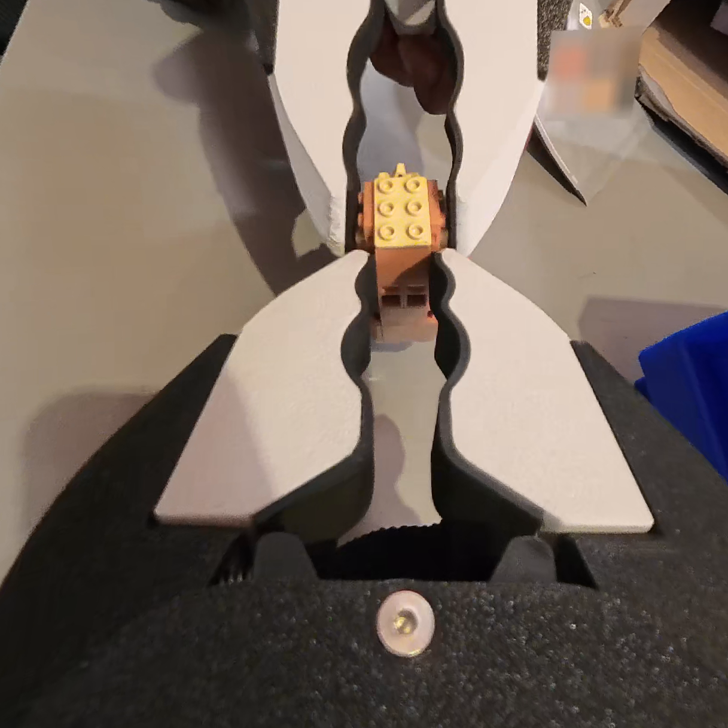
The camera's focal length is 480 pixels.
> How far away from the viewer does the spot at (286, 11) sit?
about 4.9 in
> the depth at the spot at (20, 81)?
about 8.1 in
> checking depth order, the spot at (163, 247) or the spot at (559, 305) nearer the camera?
the spot at (163, 247)
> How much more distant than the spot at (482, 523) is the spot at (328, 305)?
about 1.2 in
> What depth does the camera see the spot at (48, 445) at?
about 6.9 in
